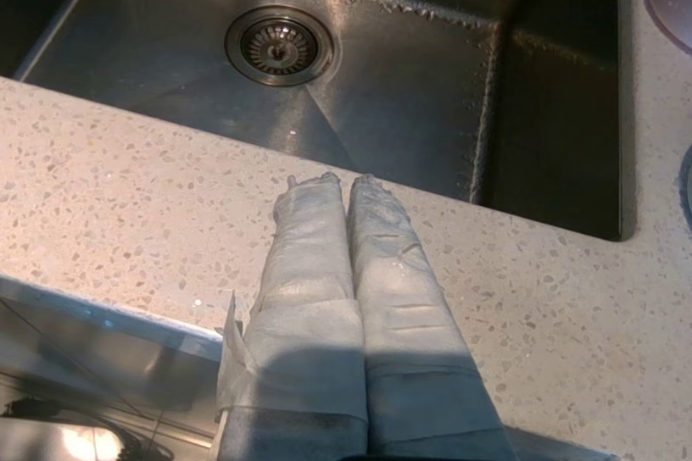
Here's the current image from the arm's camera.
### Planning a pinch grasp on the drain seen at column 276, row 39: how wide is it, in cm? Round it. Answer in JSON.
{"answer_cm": 12}

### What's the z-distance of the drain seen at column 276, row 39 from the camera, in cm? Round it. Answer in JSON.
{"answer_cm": 60}

